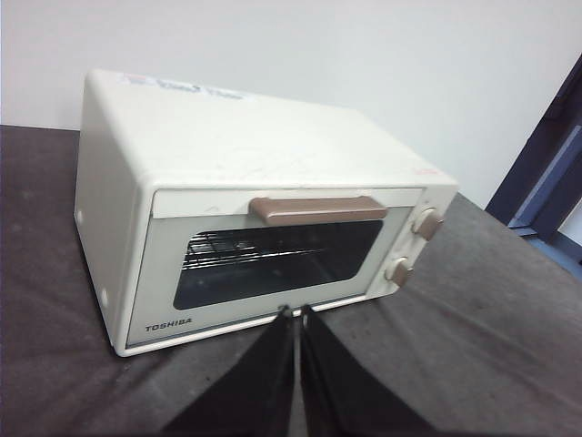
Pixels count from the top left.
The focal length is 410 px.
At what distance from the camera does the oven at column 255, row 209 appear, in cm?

Approximately 31.3 cm.

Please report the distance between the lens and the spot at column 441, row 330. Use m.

Approximately 0.583 m.

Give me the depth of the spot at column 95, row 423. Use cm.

Approximately 33.2 cm.

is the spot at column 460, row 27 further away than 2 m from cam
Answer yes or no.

No.

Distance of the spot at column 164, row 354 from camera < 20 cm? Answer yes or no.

No.

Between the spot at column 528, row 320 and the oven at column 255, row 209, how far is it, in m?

Approximately 0.582 m.

